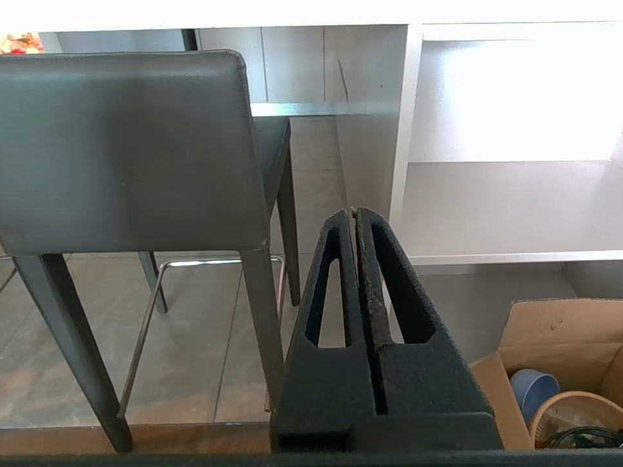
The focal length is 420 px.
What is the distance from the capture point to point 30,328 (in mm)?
1193

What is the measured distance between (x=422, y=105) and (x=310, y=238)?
73.1 centimetres

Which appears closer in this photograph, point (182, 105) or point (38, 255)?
point (182, 105)

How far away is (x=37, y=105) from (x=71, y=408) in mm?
801

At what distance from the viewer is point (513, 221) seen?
28.98 inches

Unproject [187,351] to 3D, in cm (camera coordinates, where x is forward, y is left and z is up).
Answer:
(111.0, 32.6, -31.4)

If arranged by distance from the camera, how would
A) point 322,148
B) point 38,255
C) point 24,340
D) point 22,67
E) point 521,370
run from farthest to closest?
point 322,148, point 24,340, point 521,370, point 38,255, point 22,67

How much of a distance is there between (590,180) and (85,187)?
925 mm

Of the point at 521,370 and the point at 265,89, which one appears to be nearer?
the point at 521,370

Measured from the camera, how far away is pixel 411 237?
2.319 ft

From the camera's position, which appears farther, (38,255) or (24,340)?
(24,340)

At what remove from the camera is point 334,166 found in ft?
6.349

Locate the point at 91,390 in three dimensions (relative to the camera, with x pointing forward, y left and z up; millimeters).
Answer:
(775, 405, -292)

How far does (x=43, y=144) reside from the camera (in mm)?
499

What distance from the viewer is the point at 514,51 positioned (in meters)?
0.799

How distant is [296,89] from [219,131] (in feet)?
6.562

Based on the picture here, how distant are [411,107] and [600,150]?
0.663 m

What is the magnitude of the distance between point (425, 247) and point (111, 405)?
674 mm

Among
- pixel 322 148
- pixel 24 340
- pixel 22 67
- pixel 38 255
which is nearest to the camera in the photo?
pixel 22 67

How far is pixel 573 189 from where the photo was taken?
81.8 cm

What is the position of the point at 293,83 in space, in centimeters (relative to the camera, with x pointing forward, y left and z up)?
(233.9, 9.7, 83.8)

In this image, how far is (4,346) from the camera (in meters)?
1.141

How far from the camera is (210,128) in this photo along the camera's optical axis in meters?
0.485
